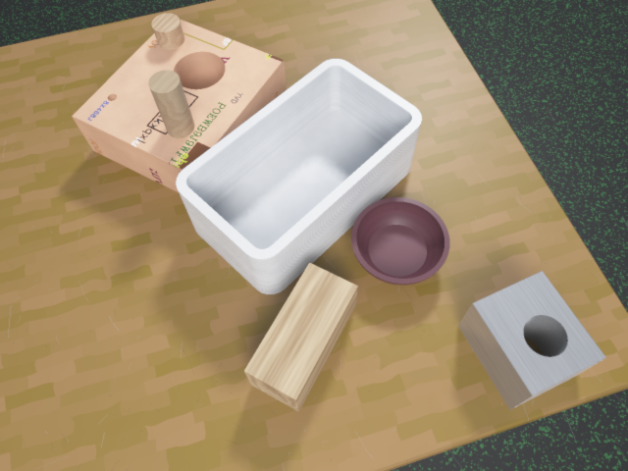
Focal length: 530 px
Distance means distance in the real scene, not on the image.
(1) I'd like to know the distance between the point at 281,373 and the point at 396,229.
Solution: 174 mm.
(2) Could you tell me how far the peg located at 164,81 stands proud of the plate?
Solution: 57 mm.
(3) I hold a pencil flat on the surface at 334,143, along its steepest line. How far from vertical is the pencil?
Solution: 90 degrees.
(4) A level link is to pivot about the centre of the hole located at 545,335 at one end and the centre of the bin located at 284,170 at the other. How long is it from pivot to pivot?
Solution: 238 mm.
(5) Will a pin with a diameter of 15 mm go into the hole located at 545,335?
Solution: Yes.
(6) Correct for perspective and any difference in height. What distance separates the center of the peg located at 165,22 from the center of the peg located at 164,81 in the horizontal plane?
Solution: 116 mm.
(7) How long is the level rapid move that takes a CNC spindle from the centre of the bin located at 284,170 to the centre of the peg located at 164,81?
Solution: 119 mm.
